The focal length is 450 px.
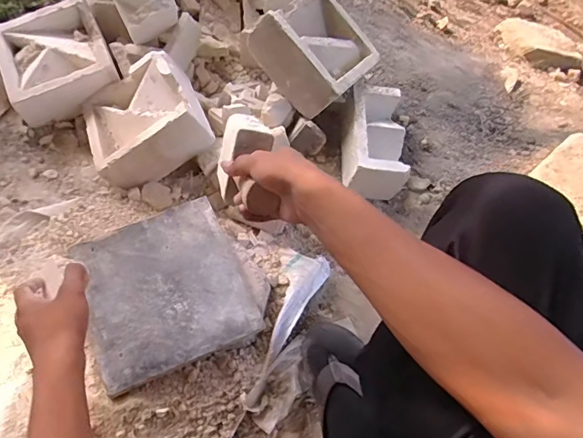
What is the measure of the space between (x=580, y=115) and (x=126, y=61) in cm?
101.0

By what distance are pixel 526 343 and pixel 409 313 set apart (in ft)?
0.253

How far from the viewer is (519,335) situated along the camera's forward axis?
0.310 meters

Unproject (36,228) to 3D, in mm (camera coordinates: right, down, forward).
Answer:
(-436, 16, 733)

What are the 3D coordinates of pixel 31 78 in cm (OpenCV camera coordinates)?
(-49.4, -26.6, 81.3)

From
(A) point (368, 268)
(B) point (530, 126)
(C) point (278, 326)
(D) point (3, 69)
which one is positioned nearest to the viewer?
(A) point (368, 268)

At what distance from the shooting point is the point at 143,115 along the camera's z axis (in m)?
0.785

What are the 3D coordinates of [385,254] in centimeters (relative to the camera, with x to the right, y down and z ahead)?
(7.5, 2.9, 37.1)

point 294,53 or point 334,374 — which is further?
point 294,53

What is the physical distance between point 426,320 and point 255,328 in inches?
14.66

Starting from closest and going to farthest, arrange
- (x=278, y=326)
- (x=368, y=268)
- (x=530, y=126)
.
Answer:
(x=368, y=268), (x=278, y=326), (x=530, y=126)

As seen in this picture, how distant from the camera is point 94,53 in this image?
83.0 centimetres

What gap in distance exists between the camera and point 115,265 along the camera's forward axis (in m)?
0.684

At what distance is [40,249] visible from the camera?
70.7cm

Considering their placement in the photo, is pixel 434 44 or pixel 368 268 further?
pixel 434 44

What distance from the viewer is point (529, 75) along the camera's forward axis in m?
1.189

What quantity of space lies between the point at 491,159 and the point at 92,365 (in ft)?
2.743

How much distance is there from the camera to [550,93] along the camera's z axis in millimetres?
1127

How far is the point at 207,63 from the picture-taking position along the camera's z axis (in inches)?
39.91

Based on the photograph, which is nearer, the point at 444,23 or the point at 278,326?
the point at 278,326

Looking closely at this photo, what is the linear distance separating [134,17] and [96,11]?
6.59 inches

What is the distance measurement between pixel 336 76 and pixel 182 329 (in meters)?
0.546

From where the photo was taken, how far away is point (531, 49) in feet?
4.289
